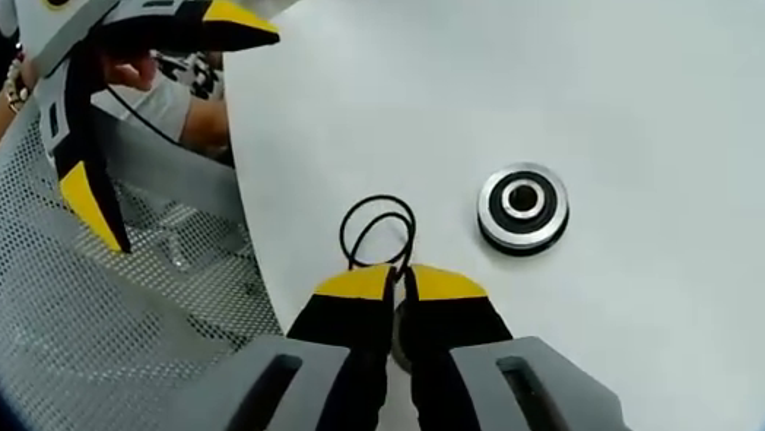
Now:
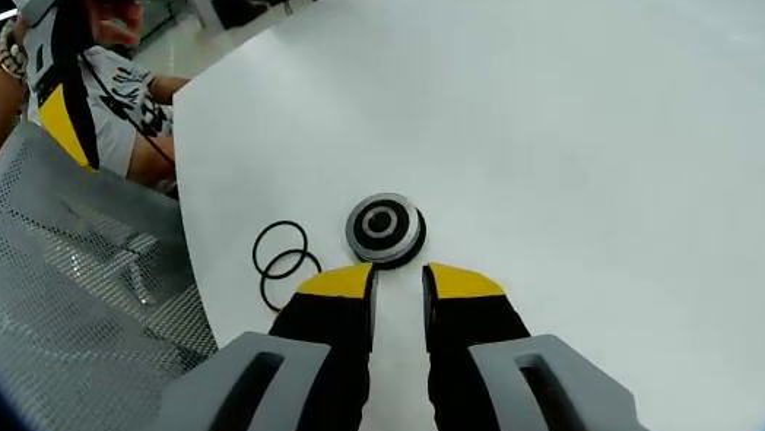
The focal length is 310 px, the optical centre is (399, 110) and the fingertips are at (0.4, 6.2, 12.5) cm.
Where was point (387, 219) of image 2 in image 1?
[532, 195]
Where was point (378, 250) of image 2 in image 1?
[508, 230]
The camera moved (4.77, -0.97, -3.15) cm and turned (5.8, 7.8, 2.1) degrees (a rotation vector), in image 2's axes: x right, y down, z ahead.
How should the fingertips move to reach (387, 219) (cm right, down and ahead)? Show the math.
Match in image 1: (532, 195)
Lens distortion: too large to triangulate
Estimated depth ≈ 16.2 cm
Right of the camera ≈ -0.7 cm
Down from the camera ≈ 6.0 cm
Offset = (right, down, depth) − fingertips = (-0.7, 6.0, 16.2) − (0.4, 6.2, 12.5) = (-1.1, -0.2, 3.7) cm
Between the fingers? no
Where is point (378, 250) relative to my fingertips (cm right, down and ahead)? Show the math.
Match in image 1: (508, 230)
Lens distortion: too large to triangulate
Estimated depth ≈ 14.9 cm
Right of the camera ≈ -1.1 cm
Down from the camera ≈ 7.2 cm
Offset = (right, down, depth) − fingertips = (-1.1, 7.2, 14.9) − (0.4, 6.2, 12.5) = (-1.5, 1.0, 2.4) cm
Between the fingers? no
